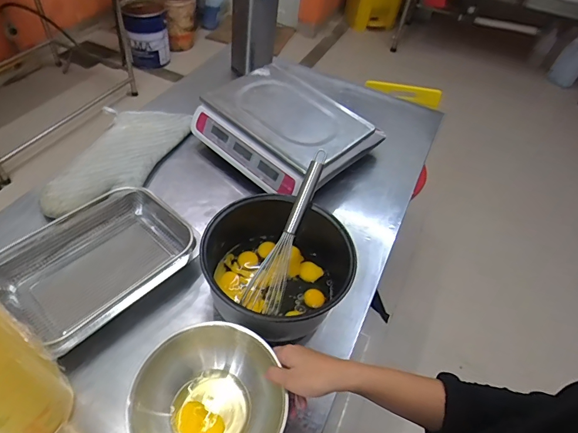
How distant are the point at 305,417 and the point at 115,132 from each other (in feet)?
2.36

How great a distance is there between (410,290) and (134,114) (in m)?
1.66

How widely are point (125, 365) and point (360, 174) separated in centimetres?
61.0

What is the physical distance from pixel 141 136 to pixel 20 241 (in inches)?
14.18

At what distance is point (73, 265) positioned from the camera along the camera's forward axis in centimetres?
68.5

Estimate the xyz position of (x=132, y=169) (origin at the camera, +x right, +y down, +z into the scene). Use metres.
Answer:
(-0.330, -0.098, 0.816)

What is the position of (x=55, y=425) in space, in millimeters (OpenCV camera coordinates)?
(-300, 269, 493)

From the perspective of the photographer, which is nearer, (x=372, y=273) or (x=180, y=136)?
(x=372, y=273)

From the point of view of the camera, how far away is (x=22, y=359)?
16.93 inches

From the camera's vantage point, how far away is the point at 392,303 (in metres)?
2.12

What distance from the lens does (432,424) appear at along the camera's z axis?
0.45 meters

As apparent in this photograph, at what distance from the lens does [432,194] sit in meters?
1.75

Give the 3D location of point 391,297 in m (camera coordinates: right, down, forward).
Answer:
(0.537, 0.424, 2.100)

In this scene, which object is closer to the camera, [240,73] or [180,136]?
[180,136]

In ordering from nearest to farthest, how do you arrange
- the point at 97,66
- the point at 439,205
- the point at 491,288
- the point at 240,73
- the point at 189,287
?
the point at 189,287 < the point at 240,73 < the point at 439,205 < the point at 491,288 < the point at 97,66

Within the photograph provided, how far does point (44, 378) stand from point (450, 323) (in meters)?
2.04

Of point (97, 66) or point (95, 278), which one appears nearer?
point (95, 278)

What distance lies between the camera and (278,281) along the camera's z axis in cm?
67.0

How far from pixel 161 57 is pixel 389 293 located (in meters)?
2.08

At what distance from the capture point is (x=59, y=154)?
2032 mm

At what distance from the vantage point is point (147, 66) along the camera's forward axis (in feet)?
8.42

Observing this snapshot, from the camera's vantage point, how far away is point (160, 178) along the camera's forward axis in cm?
85.0

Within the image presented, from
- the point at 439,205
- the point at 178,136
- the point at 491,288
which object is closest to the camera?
the point at 178,136
